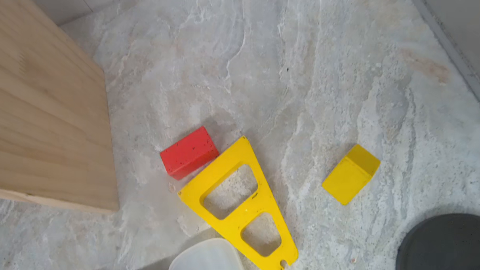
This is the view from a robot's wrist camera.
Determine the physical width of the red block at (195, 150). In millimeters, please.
I'd estimate 35 mm.
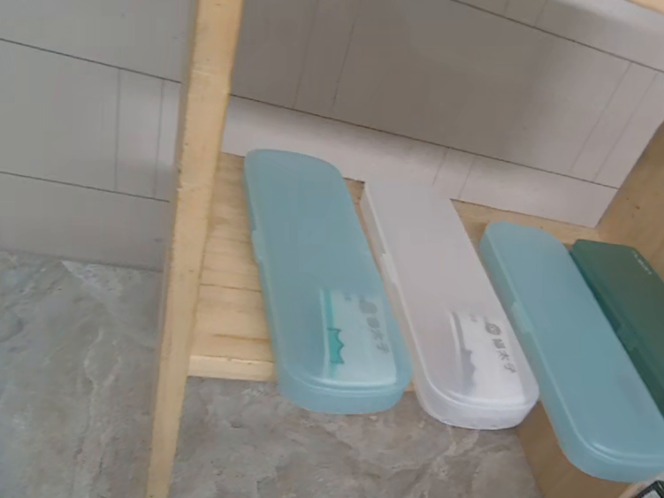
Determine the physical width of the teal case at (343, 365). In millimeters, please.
I'd estimate 71 mm.
